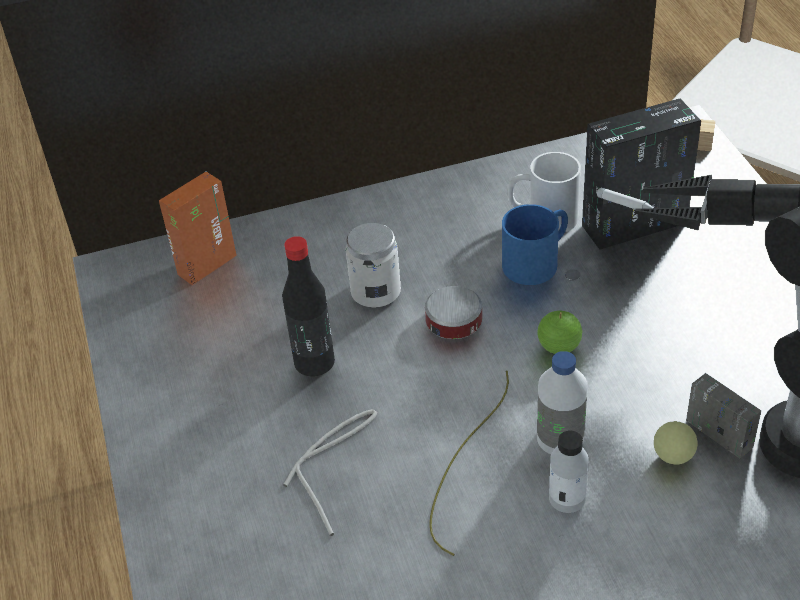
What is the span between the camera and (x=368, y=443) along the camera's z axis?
169.7 cm

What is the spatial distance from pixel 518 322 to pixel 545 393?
26.5 centimetres

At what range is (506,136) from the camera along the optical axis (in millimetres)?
2401

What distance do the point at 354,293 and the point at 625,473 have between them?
1.644ft

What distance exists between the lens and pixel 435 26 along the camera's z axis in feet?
7.164

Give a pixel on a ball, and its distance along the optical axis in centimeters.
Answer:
[675, 442], 160.3 centimeters

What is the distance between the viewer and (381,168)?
236.1 cm

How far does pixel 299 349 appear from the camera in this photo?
1.757 meters

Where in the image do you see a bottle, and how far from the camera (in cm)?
(306, 313), 170.2 cm

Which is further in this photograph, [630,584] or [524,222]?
[524,222]

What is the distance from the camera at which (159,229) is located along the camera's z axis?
7.541ft

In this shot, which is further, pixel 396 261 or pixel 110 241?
pixel 110 241

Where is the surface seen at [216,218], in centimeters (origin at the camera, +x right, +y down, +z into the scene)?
(-28.4, -12.6, 191.3)

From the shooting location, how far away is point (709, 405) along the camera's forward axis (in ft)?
5.354

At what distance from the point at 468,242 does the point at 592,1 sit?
57.8cm

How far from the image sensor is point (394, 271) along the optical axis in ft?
6.069

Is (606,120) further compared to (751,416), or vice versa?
(606,120)

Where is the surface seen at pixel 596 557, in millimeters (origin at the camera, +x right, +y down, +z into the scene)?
(245, 321, 1545)

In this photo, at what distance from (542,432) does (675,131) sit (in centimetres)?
51.3
